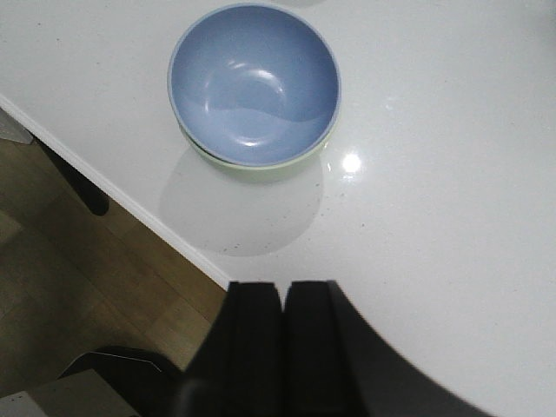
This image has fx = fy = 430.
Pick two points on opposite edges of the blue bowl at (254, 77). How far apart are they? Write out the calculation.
Physical size ≈ 13.1 cm
Edges: (168, 85), (339, 85)
Size in the image = 339 − 168 = 171 px
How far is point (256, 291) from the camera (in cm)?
10.6
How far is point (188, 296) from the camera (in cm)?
116.2
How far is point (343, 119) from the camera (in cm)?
40.8
